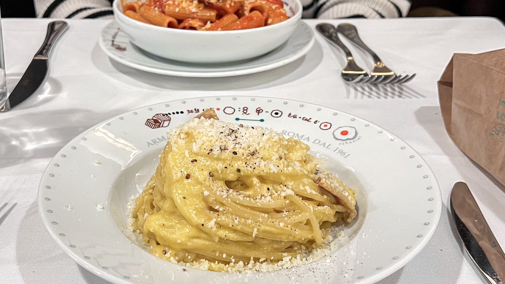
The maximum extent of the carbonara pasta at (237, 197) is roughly 14.9 cm.
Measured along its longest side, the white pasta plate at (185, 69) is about 19.9 cm.
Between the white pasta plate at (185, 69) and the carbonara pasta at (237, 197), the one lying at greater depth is the white pasta plate.
